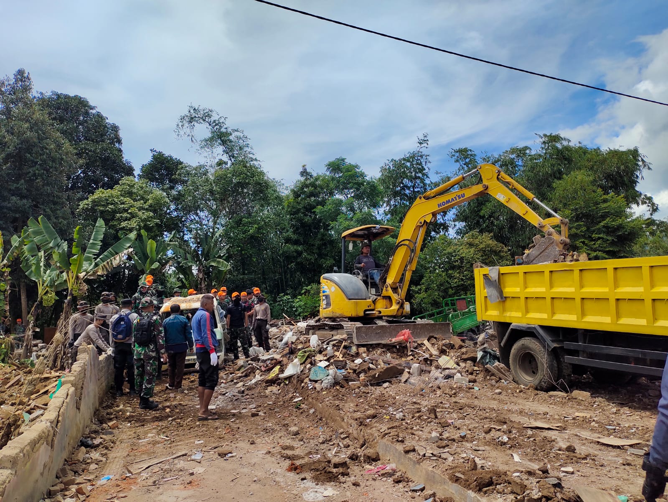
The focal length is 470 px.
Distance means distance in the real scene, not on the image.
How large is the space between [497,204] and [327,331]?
503 inches

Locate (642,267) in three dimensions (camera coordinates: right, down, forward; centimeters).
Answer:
(364, 19, 554)

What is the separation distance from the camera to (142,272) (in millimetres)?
22484

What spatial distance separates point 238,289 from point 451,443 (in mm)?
21162

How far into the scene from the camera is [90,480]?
477 centimetres

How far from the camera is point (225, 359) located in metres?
12.7

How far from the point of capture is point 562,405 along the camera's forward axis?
632 centimetres

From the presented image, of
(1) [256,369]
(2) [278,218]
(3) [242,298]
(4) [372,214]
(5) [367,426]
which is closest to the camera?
(5) [367,426]

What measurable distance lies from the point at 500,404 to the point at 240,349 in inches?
398

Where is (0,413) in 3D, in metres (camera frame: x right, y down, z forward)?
(-3.32, 1.62, 4.65)

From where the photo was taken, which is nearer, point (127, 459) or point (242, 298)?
point (127, 459)

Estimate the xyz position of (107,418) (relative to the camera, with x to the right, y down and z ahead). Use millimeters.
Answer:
(-3509, 2587, 7258)

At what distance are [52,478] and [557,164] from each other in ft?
70.9

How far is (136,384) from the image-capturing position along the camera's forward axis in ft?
27.9

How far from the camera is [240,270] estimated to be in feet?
81.7

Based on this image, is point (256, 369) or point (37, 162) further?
point (37, 162)

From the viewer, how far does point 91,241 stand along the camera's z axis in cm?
1536

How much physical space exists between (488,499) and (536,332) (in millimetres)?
4104

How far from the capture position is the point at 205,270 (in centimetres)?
2248

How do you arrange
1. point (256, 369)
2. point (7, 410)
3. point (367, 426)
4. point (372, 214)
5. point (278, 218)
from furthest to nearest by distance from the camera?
1. point (278, 218)
2. point (372, 214)
3. point (256, 369)
4. point (367, 426)
5. point (7, 410)

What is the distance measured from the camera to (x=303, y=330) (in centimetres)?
1220

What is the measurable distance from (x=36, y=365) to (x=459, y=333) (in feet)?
33.6

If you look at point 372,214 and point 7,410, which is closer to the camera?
point 7,410
